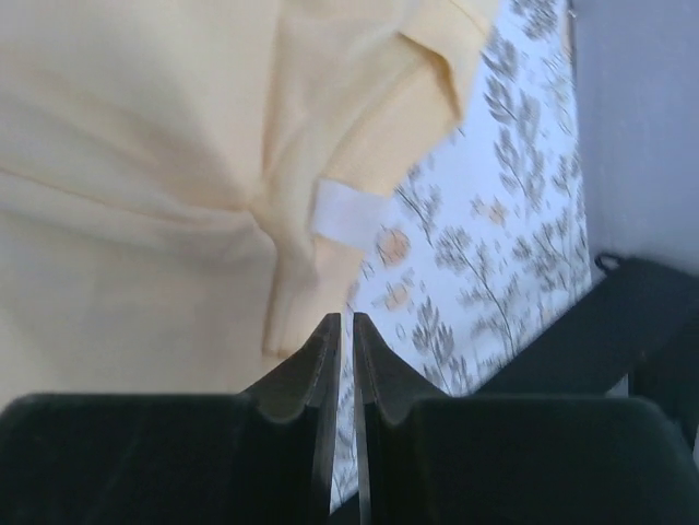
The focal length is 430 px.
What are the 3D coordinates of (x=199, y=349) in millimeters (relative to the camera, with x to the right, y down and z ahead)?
(-58, 32, 165)

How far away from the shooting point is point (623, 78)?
0.235 m

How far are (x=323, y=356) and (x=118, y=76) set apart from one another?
10.8cm

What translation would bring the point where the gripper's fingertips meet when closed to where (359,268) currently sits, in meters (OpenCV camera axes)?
(0.006, -0.019, 0.053)

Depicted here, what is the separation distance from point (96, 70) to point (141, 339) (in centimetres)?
8.9

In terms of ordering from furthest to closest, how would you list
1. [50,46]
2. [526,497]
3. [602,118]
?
[602,118] > [50,46] > [526,497]

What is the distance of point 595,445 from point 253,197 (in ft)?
0.499

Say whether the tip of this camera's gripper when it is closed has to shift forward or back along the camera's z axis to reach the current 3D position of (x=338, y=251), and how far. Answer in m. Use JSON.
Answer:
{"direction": "forward", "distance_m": 0.043}

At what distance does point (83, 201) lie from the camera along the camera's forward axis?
13.4cm

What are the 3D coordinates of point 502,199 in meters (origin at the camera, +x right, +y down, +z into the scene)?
(0.085, -0.037, 0.237)

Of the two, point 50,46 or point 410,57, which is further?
point 410,57

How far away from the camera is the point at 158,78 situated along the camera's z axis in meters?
0.139

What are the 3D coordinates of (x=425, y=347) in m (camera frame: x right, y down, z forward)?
(0.043, 0.045, 0.242)

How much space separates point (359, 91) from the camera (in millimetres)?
176

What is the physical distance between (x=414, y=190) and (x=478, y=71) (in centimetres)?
6.4

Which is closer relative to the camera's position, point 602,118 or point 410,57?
point 410,57

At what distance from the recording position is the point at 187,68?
0.467ft

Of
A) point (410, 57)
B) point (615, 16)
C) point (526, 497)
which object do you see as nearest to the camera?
point (526, 497)

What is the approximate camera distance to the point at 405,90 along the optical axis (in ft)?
0.608

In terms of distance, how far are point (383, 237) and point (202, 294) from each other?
87 millimetres

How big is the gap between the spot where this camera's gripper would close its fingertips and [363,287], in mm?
60

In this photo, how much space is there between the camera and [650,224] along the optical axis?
0.268 meters

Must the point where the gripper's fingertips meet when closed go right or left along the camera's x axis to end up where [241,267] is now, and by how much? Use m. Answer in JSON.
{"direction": "left", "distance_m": 0.040}

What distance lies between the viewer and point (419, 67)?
184mm

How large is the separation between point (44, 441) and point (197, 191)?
0.133m

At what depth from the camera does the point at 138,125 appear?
0.138 metres
